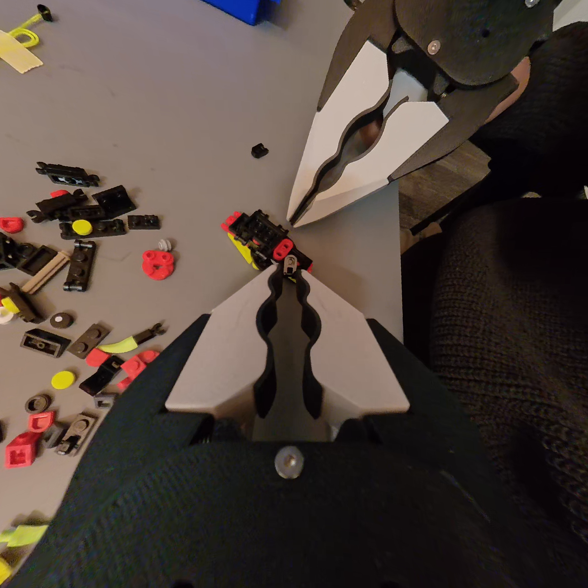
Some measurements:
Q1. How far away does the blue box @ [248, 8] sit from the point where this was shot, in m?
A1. 0.225m

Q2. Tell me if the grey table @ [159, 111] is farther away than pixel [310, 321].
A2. yep

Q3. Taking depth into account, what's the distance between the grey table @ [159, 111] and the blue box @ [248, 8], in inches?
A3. 5.9in

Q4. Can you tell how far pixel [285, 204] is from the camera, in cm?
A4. 19.2cm

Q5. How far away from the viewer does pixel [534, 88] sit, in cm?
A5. 20.3cm

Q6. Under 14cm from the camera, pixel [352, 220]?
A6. nope

